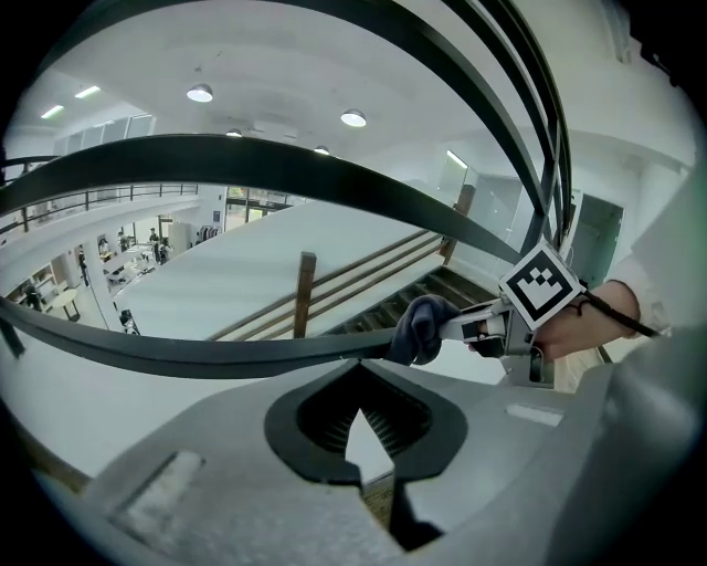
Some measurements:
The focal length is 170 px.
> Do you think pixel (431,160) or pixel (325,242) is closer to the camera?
pixel (325,242)
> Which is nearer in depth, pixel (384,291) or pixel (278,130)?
pixel (384,291)
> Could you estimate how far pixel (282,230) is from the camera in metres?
around 1.43 m
